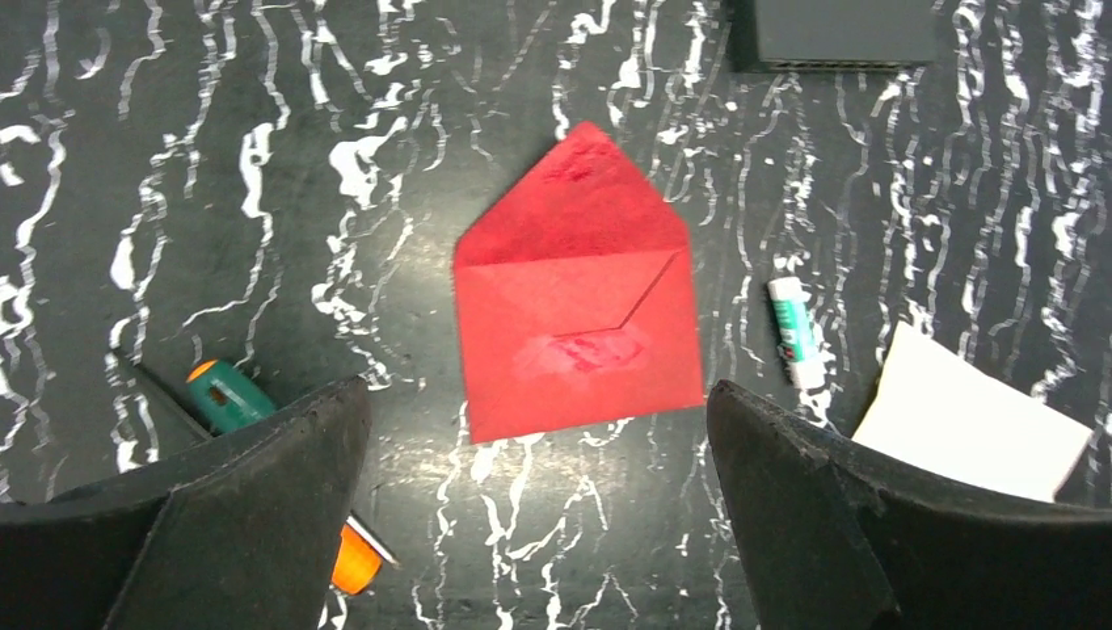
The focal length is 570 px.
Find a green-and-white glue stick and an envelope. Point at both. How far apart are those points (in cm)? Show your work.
Green-and-white glue stick: at (786, 288), depth ≈ 40.1 cm
Envelope: at (573, 256), depth ≈ 36.7 cm
Gap in the image plane ≈ 15.4 cm
Depth gap = 40.1 - 36.7 = 3.4 cm
Total distance = √(gap in the image plane² + depth gap²) = √(15.4² + 3.4²) = 15.8 cm
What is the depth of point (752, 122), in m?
0.405
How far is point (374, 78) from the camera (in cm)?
32.8
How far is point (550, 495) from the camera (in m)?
0.370
